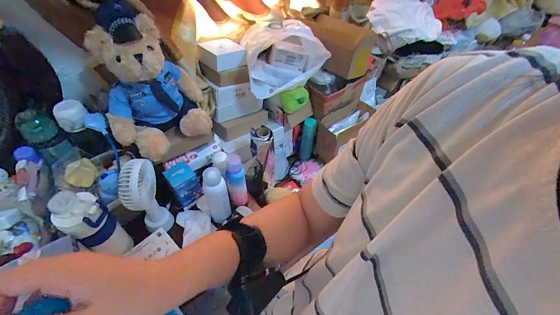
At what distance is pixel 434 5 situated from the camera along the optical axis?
1206 mm

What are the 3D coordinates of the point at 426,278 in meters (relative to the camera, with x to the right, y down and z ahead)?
(0.094, 0.077, 0.172)

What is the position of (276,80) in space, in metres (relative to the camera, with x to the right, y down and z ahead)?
(-0.011, -0.219, 0.761)

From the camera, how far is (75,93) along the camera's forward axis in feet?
2.082

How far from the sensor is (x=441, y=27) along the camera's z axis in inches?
42.51

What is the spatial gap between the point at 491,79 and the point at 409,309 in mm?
162

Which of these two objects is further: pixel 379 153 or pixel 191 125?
pixel 191 125

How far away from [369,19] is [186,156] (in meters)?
0.819

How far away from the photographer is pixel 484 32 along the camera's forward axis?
4.387 ft

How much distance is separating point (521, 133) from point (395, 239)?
9.9 centimetres

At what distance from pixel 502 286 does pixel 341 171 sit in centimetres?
17.2

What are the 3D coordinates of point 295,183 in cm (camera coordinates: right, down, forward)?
(5.4, 9.2, 93.8)

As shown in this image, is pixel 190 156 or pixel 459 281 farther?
pixel 190 156

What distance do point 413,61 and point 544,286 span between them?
1129mm

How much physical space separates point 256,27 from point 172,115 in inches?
17.82

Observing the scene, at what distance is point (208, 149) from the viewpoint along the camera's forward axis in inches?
27.04

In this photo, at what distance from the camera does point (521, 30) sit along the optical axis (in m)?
1.346

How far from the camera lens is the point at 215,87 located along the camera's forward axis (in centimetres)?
73.9

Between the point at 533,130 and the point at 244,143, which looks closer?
the point at 533,130

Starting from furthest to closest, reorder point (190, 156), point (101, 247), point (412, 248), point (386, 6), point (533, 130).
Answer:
point (386, 6) → point (190, 156) → point (101, 247) → point (412, 248) → point (533, 130)

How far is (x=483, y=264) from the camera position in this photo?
0.148 m

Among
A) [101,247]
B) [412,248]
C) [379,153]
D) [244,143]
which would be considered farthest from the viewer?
[244,143]

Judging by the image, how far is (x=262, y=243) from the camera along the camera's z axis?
30.2 cm
